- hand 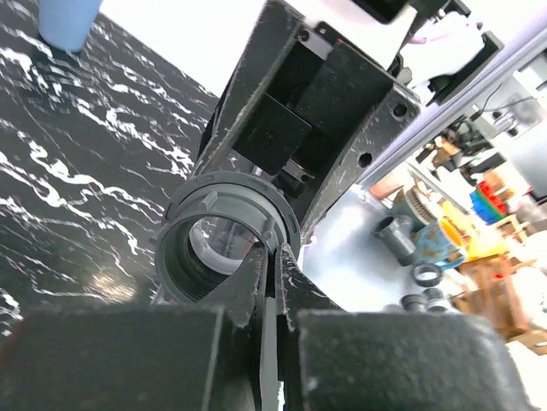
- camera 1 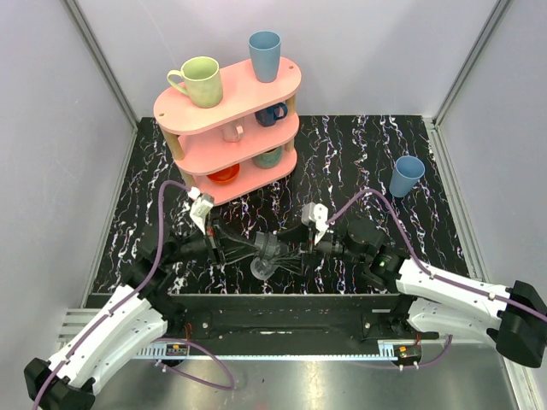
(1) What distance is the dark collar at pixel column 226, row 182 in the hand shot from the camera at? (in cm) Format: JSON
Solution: {"estimate_cm": 15.6}
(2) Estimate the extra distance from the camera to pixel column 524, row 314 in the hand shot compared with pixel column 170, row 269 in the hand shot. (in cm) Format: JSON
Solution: {"estimate_cm": 195.2}
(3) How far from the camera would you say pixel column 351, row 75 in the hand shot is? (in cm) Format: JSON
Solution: {"estimate_cm": 19.1}
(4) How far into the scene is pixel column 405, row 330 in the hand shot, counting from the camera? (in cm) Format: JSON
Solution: {"estimate_cm": 3.3}
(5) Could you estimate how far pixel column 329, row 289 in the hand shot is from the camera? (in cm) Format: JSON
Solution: {"estimate_cm": 58.3}
